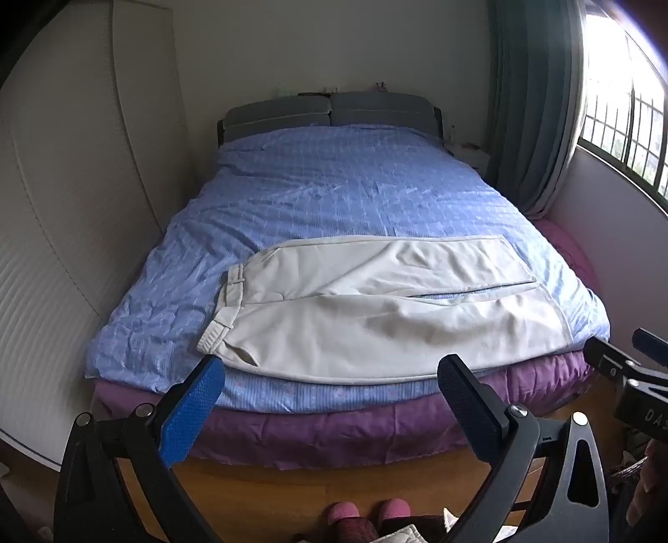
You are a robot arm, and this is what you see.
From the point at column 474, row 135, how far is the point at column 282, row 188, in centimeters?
212.6
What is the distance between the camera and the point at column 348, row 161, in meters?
1.324
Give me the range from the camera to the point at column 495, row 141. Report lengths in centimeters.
167.0
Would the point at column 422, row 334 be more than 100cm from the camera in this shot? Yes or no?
No
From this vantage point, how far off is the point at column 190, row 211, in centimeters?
102.7
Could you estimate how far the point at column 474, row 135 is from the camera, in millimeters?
1941
